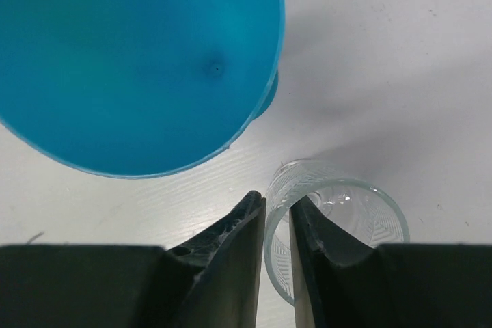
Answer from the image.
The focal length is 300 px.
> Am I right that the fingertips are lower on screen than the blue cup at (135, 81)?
Yes.
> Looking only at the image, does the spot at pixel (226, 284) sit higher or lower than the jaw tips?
The spot at pixel (226, 284) is lower in the image.
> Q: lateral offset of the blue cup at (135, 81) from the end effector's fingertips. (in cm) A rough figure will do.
6 cm to the left.
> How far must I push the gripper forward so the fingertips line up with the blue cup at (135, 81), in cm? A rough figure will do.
About 3 cm, forward only.
